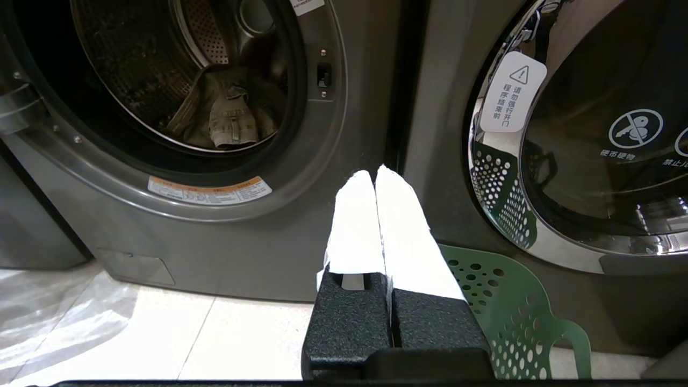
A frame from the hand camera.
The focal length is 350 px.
Input: Toward the laundry basket at (502,289) in the image: is the white sticker moved up or down?
Output: Down.
Input: Toward which side of the image, left or right, must the white sticker move to be horizontally centred?
Output: Left.
Input: depth check: moving the white sticker to the laundry basket at (502,289), does it go closer to the camera or farther from it?
Output: Farther.
